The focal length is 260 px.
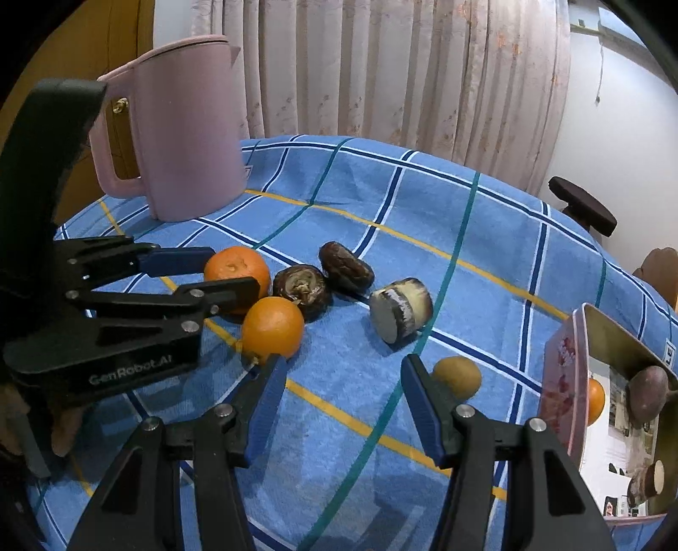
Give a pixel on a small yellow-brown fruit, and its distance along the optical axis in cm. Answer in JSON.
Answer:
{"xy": [457, 377], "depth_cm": 12.5}

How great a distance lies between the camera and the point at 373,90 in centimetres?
81.3

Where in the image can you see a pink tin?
(563, 390)

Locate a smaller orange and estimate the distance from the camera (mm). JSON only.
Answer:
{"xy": [273, 326], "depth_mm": 132}

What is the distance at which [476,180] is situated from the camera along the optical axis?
21.3cm

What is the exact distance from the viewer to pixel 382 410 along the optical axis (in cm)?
12.8

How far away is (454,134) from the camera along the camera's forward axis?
3.140ft

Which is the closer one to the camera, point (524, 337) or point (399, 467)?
point (399, 467)

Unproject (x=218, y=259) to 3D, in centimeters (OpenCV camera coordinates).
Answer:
(-8.0, -2.1, 15.5)

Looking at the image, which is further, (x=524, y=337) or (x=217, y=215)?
(x=217, y=215)

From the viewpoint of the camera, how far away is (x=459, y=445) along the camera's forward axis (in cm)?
6.2

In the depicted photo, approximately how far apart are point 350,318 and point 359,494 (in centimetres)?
10.9

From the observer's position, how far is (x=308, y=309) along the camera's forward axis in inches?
6.31

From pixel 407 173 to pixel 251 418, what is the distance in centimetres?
24.3

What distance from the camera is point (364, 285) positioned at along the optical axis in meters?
0.174

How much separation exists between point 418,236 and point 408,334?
0.107 m

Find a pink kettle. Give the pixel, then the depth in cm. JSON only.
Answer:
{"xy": [187, 126], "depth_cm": 18.8}

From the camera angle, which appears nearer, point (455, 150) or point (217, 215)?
point (217, 215)

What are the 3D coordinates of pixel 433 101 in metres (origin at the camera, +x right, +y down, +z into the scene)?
(0.418, -0.872, 0.897)

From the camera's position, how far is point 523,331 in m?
0.166

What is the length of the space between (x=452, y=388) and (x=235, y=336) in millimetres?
134
